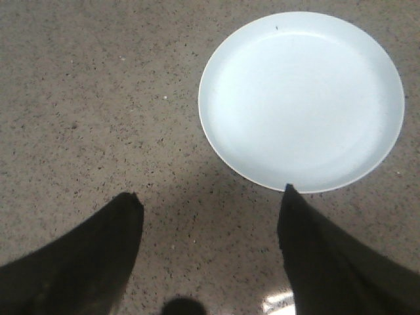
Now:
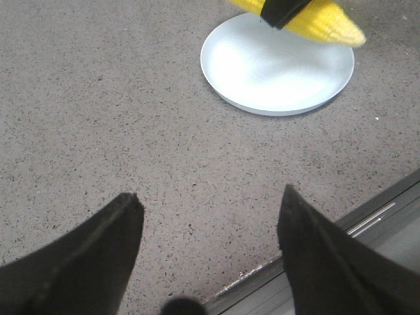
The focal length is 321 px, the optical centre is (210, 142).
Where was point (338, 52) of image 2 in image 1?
[380, 83]
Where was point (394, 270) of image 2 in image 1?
on the gripper
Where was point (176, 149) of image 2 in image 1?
[176, 236]
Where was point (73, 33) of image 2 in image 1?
[33, 49]
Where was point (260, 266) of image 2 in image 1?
out of view
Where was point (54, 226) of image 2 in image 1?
out of view
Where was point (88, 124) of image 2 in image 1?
[68, 198]
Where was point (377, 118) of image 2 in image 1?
out of view
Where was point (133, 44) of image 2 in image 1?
[110, 67]
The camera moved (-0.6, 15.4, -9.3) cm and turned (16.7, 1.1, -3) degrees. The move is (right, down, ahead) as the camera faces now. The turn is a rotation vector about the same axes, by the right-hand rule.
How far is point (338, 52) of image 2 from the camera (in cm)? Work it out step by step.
Match in image 1: (380, 83)
Lens distortion: small
Corrected for the turn = (380, 83) rotated by (-16.7, -1.1, 3) degrees = (371, 186)
Disparity in y = 186 - 52 = 134 px
Pixels from centre = 186 - 142 = 44 px
Depth = (focal length * move down - pixels from centre * move ahead) / disparity = (321 * 15.4 - 44 * (-9.3)) / 134 = (4943.4 - (-409.2)) / 134 = 5352.6 / 134 = 39.9 cm
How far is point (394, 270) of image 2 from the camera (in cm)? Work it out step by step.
Match in image 1: it moves with the camera, so can't triangulate
Depth by eye ~ 7.3 cm
